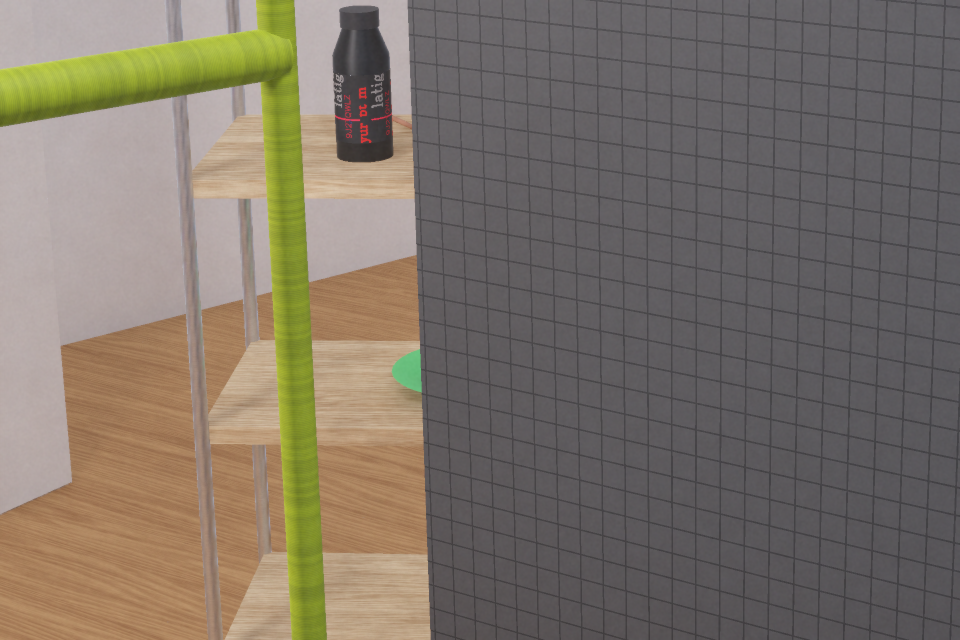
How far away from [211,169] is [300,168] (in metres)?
1.218

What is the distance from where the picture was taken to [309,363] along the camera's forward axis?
638 millimetres

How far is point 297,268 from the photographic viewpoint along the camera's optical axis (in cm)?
62.8

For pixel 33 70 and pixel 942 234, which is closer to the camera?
pixel 33 70

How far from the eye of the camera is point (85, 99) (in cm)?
57.2

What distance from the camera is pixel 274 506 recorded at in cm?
327.5

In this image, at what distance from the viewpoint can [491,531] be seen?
966 mm

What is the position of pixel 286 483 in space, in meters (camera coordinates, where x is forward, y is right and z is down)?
(0.648, -0.052, 0.044)

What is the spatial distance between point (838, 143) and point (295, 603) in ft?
0.906

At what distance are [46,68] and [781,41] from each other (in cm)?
33.3

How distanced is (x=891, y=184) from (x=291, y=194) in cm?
27.1

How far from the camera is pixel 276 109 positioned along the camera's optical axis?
0.614m

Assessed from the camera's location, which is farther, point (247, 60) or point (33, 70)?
point (247, 60)

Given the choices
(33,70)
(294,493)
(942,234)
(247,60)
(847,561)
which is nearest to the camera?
(33,70)

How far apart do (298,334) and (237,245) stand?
351.2cm

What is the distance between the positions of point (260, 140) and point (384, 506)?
1.412 metres

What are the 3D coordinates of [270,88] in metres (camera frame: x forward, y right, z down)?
(0.613, -0.053, -0.059)

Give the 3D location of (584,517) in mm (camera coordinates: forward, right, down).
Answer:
(935, 41, 77)

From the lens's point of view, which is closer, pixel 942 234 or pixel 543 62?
pixel 942 234

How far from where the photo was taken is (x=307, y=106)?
163.40 inches

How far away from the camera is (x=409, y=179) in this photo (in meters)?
1.785

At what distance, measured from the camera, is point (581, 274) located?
35.59 inches

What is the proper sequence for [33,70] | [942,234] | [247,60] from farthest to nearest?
[942,234]
[247,60]
[33,70]
